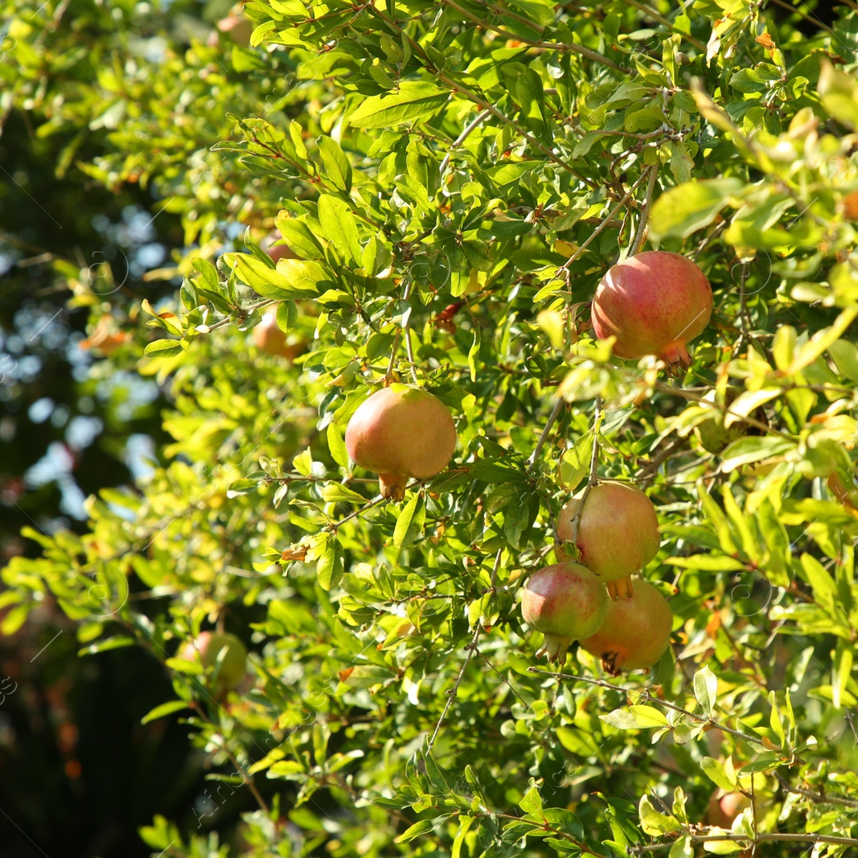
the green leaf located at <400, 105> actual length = 8.2 centimetres
